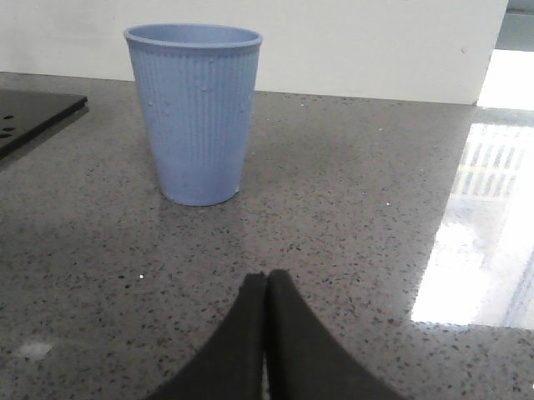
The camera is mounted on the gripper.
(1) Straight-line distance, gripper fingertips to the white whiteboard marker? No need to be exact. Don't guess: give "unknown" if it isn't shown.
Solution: unknown
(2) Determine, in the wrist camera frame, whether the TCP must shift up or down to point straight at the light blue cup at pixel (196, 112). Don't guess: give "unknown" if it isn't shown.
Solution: Go up to aim at the light blue cup at pixel (196, 112).
